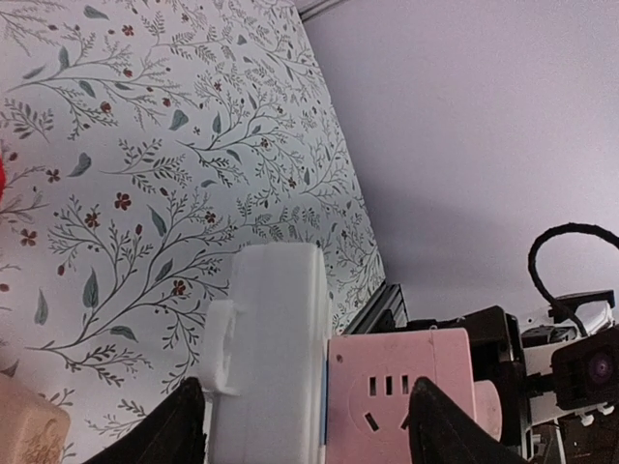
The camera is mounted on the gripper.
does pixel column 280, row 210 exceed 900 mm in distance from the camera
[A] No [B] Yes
A

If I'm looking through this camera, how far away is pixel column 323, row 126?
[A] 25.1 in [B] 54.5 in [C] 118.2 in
A

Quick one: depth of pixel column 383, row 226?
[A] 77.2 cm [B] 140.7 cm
A

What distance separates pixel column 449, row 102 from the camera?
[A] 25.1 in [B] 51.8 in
A

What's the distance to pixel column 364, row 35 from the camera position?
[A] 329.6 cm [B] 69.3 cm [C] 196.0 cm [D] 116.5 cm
B

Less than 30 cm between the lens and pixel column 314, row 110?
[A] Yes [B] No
B

